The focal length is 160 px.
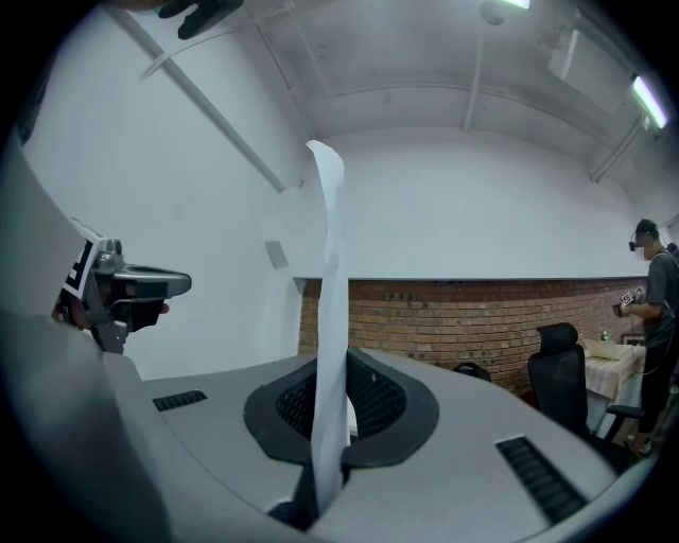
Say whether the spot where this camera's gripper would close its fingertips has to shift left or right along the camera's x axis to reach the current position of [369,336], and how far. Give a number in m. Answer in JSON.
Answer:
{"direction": "right", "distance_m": 0.188}

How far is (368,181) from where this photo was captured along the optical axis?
1248 mm

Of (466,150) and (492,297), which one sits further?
(466,150)

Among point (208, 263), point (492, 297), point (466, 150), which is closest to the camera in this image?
point (208, 263)

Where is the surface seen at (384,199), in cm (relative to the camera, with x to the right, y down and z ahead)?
(31.1, -55.2, 116.6)

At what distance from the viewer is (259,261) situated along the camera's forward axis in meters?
1.077

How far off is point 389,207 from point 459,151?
3.166ft

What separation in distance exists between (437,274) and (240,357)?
1.384 meters

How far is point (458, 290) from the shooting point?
992 mm

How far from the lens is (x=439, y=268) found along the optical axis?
0.940 meters

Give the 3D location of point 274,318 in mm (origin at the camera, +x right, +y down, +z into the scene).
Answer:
(-518, 353, 1102)

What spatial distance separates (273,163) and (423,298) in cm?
151.8

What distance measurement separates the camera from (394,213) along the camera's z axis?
1117 mm

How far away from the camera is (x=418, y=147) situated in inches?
47.59

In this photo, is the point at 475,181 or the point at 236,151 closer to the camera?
the point at 236,151

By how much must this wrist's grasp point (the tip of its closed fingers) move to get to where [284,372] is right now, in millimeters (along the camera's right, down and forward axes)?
(-24, -1, -35)

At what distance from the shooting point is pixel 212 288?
2.414ft

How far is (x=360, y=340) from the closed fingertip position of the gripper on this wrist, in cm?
110.5

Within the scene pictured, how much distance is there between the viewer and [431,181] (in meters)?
1.095

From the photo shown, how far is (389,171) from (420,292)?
1.030 m

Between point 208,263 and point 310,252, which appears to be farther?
point 310,252

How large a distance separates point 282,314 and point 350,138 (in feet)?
6.198

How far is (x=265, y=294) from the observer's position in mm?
1124

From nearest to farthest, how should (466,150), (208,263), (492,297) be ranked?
1. (208,263)
2. (492,297)
3. (466,150)

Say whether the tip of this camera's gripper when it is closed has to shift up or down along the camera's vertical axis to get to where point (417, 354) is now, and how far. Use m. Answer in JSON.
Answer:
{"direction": "down", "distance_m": 0.521}

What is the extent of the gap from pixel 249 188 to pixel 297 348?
50.06 inches

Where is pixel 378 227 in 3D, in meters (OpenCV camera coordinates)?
(0.244, -0.314, 1.125)
